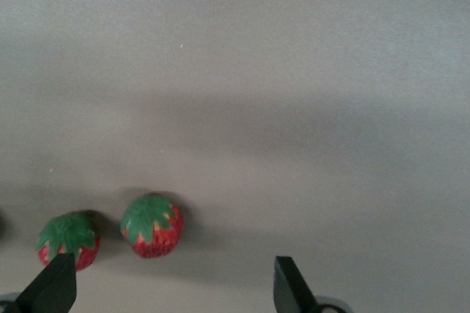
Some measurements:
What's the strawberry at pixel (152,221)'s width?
3.2 centimetres
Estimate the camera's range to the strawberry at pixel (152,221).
17.0 centimetres
